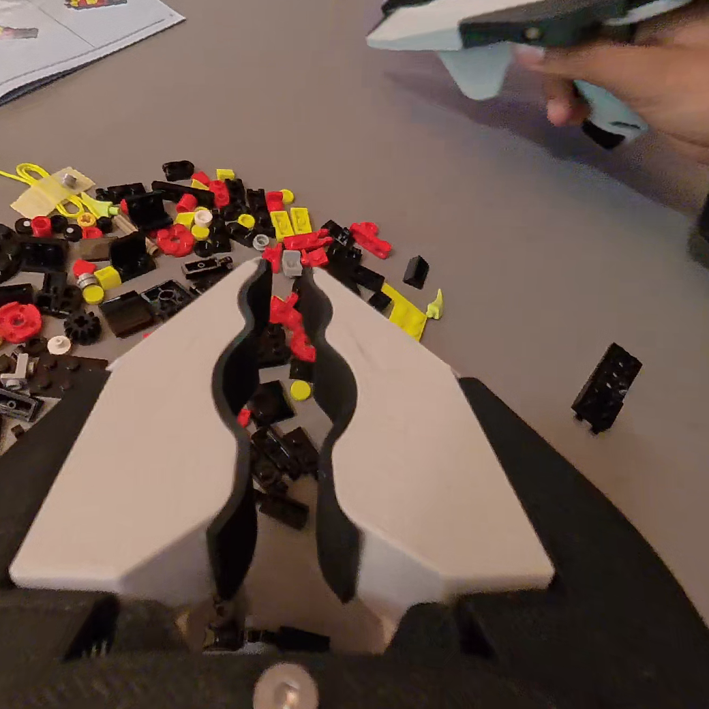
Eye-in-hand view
Along the camera's viewing axis, the lone black brick at (606, 386) is twenty-six centimetres out.
Going straight from pixel (356, 537) to the lone black brick at (606, 386) covers twenty-two centimetres.
As the crow flies, pixel (674, 341) to the grey table at (350, 95) is twenty-two centimetres.
